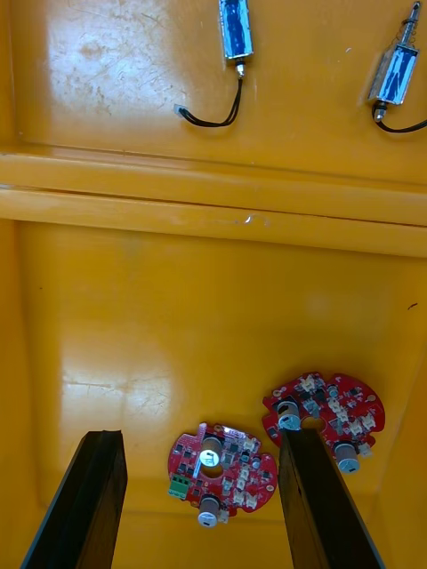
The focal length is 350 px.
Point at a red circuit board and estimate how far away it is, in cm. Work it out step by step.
Pixel: (239, 481)
Edges: (175, 444), (270, 497)
Apparent span = sqrt((270 - 175)**2 + (497 - 444)**2) = 109 px
True span ~ 9.2 cm
Depth = focal length * true span / apparent span = 350 * 9.2 / 109 = 29.5 cm
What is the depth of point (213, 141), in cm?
21.9
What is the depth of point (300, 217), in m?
0.17
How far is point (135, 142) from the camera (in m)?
0.22
